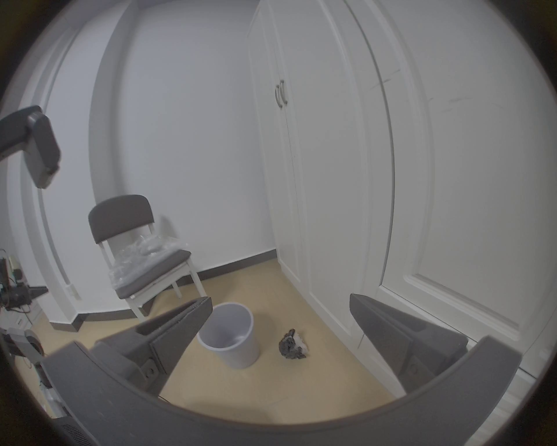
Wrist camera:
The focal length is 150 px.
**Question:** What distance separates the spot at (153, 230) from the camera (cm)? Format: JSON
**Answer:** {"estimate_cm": 79}

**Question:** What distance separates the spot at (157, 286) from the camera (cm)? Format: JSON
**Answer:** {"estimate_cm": 50}

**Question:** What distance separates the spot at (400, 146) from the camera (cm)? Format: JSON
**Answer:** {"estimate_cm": 20}

